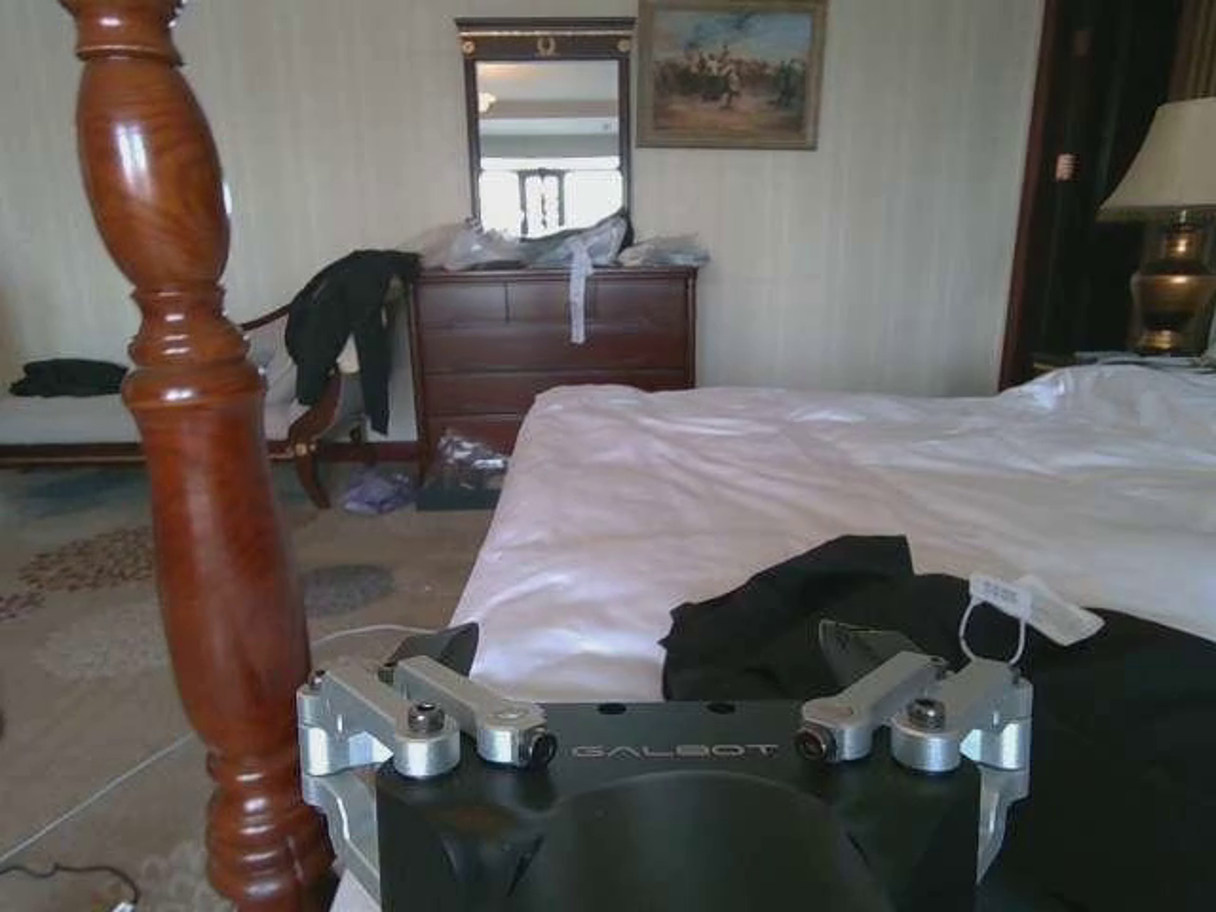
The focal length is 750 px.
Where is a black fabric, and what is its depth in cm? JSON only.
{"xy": [339, 304], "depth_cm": 264.2}
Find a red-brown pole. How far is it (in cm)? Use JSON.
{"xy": [149, 162], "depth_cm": 45.2}
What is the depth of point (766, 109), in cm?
330.0
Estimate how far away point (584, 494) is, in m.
0.905
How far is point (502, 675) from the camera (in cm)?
53.1
